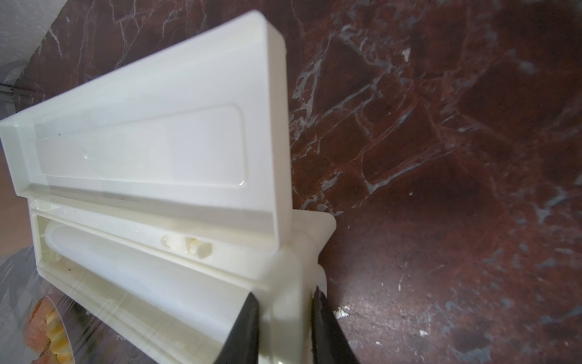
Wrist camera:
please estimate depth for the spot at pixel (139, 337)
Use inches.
5.3
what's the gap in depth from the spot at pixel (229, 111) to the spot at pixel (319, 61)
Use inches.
2.8
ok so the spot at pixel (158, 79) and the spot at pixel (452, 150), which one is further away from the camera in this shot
spot at pixel (452, 150)
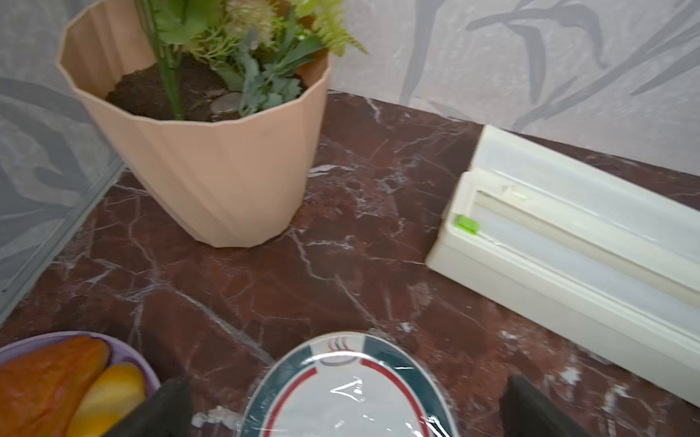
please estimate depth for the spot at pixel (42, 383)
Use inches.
8.6
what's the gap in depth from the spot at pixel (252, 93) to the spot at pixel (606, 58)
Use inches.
8.1
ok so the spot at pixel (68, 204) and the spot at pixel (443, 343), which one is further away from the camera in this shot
spot at pixel (68, 204)
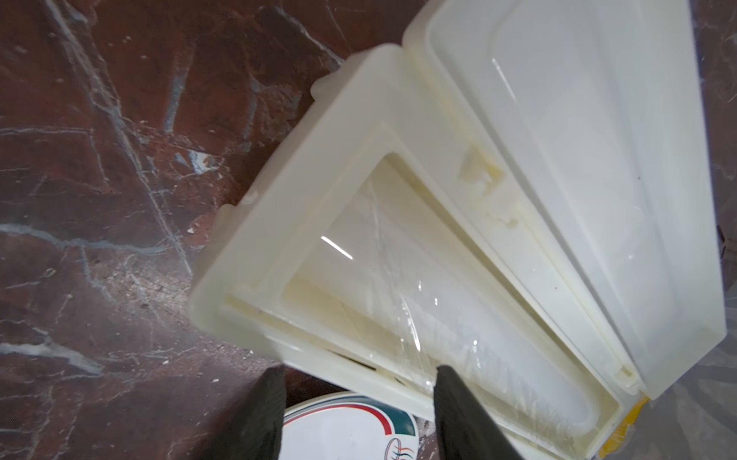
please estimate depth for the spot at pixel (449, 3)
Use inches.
2.9
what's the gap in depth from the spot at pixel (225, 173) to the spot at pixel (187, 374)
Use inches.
1.1
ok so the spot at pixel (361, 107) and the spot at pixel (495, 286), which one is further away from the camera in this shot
spot at pixel (495, 286)
